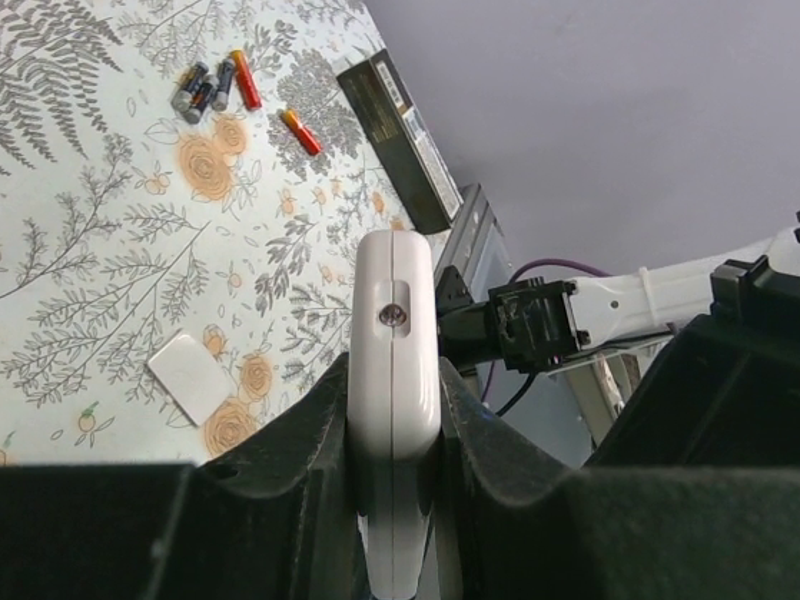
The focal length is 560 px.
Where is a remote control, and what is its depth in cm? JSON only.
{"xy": [391, 294], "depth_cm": 10.8}
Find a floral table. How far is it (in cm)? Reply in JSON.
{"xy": [85, 235], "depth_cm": 28.7}
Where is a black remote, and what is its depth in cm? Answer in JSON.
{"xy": [401, 142], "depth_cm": 56.0}
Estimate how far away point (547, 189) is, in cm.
76.9
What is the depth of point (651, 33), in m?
0.620
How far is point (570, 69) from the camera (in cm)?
66.5
